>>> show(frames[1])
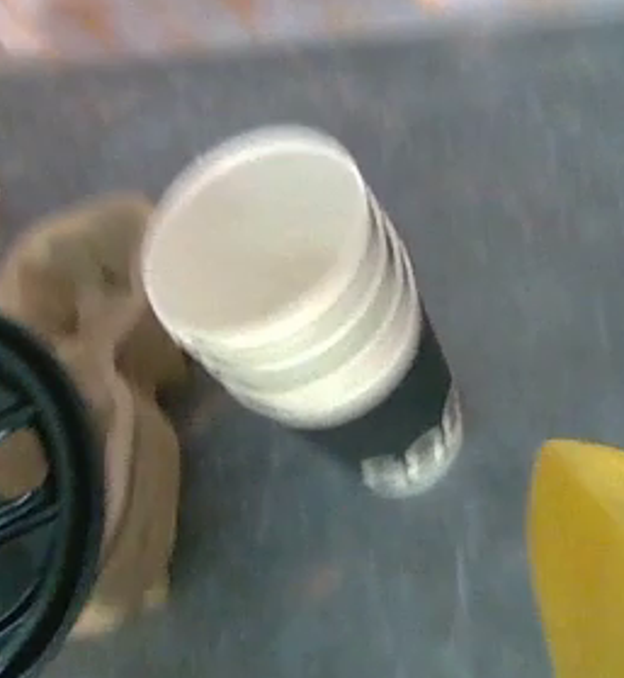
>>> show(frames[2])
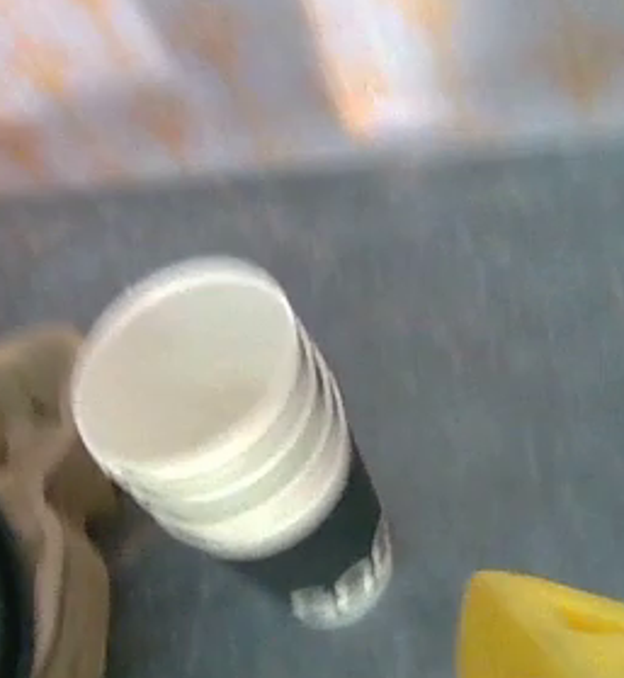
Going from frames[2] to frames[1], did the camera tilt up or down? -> down
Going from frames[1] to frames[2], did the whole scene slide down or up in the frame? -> down
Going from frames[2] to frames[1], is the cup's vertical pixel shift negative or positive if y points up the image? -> positive
